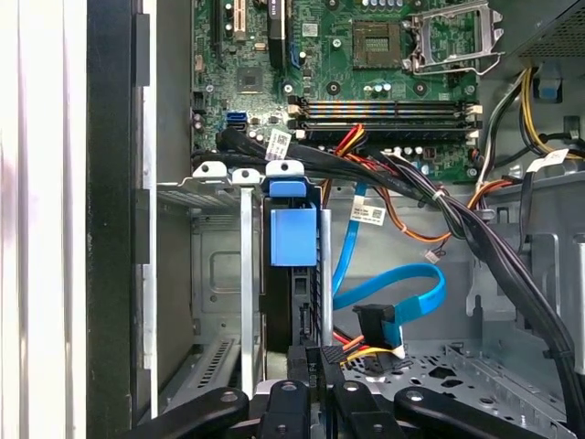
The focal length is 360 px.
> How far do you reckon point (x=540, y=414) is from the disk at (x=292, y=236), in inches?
6.8 in
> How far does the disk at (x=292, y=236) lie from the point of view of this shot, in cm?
16.4 cm
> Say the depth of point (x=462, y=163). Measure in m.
0.311 m
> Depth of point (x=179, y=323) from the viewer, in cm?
26.1 cm
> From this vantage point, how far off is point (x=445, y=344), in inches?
12.6 in
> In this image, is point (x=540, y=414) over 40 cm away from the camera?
No
